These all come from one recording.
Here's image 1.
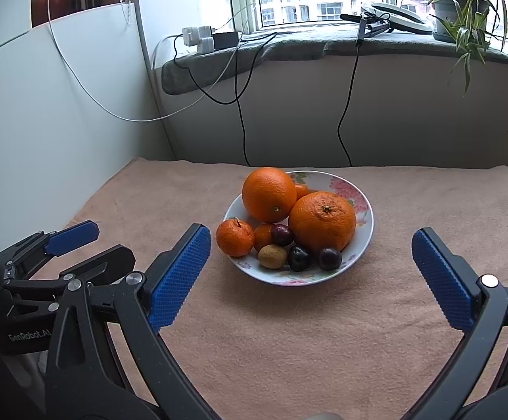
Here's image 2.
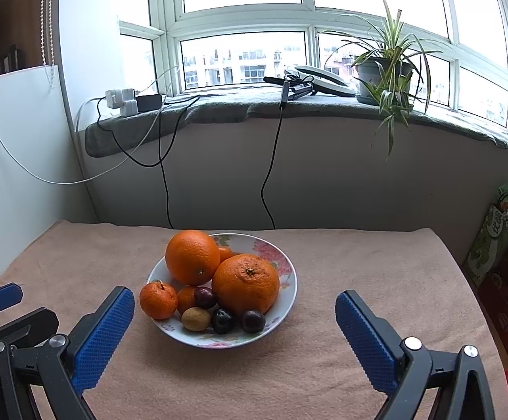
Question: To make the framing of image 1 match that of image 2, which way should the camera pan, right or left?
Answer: Right.

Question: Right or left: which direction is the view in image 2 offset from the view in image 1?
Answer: Right.

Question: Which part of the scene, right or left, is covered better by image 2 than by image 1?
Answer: Right.

